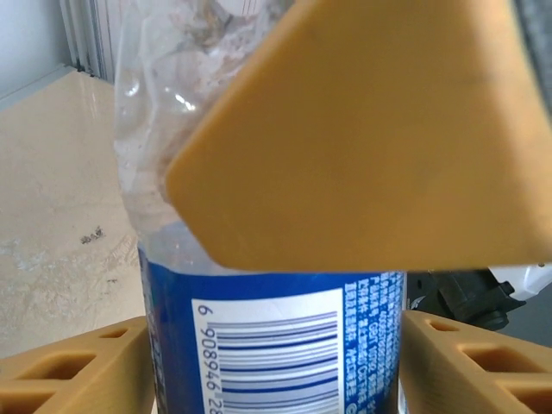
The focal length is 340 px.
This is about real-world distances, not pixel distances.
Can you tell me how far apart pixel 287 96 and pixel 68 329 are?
427 millimetres

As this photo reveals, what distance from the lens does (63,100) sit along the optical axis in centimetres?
60.3

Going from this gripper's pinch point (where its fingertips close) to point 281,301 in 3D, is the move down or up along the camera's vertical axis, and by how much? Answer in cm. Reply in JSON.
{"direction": "up", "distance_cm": 1.9}

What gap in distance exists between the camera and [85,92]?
0.634m

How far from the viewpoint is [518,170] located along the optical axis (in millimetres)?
27

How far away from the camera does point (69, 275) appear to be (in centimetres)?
40.2

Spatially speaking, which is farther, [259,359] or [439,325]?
[439,325]

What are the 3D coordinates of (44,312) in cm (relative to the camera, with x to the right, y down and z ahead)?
(-25.3, 11.9, 36.8)

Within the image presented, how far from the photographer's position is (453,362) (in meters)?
0.064

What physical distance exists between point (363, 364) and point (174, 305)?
36mm

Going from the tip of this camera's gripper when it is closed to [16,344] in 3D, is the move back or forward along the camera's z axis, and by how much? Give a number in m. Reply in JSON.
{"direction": "forward", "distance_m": 0.249}

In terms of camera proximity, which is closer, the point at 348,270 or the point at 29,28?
the point at 348,270

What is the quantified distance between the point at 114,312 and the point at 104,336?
1.159 feet

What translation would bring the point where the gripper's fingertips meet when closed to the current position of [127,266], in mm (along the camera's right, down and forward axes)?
(-186, 44, 334)

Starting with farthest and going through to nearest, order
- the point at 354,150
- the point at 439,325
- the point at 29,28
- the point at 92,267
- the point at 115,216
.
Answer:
1. the point at 29,28
2. the point at 115,216
3. the point at 92,267
4. the point at 439,325
5. the point at 354,150

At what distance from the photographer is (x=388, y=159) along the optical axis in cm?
3.1

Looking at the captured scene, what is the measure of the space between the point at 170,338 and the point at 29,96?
2.305ft

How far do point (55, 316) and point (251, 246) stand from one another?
16.65 inches

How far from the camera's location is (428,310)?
0.451 metres

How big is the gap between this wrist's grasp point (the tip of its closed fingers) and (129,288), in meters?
0.368

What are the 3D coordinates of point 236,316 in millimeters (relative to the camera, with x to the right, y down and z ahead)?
(-6, 18, 54)

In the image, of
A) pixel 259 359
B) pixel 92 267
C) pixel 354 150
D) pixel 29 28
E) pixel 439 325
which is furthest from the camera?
pixel 29 28

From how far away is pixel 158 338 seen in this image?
0.214 feet

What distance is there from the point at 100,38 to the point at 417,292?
0.761 metres

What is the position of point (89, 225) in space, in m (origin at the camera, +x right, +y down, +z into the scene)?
(-0.248, 0.028, 0.453)

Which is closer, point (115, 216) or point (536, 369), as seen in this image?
point (536, 369)

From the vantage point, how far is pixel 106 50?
700 mm
